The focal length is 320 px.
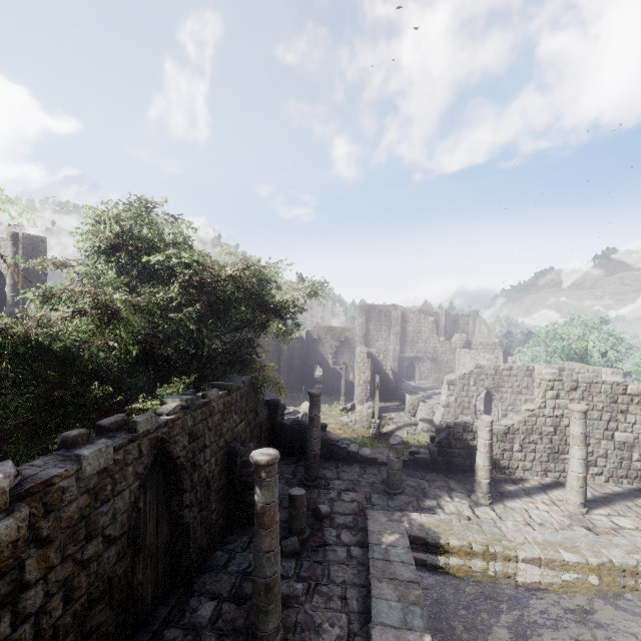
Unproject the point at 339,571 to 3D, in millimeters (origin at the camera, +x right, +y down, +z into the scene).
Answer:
(513, 6941, 8867)

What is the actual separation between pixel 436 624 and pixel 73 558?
26.2 ft

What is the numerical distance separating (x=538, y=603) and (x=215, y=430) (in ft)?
32.8

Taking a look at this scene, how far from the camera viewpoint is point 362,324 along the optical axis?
47.1 metres

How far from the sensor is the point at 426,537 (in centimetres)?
1005

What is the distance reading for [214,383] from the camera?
10.9 meters

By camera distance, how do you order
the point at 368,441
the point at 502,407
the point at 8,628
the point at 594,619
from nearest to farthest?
1. the point at 8,628
2. the point at 594,619
3. the point at 368,441
4. the point at 502,407

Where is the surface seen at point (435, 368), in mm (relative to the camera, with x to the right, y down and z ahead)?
(16538, 6861, 46219)

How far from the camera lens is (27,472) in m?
4.65

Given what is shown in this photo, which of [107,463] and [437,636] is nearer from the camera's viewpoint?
[107,463]

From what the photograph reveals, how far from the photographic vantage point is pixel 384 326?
47031 millimetres

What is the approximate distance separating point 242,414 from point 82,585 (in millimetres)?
6946

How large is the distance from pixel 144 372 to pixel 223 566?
7.04 m

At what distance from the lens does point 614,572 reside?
9234 mm

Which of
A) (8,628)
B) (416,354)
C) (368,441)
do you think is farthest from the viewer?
(416,354)

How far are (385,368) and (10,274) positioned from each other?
107 ft

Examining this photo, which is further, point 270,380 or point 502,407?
point 502,407

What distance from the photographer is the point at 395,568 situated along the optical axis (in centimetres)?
859

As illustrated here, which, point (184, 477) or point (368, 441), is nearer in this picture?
point (184, 477)

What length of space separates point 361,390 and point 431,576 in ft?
74.5

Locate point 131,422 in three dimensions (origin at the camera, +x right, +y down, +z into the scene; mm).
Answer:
(-3797, 2044, 6445)

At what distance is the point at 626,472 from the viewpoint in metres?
14.4

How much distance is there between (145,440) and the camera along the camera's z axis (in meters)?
6.64
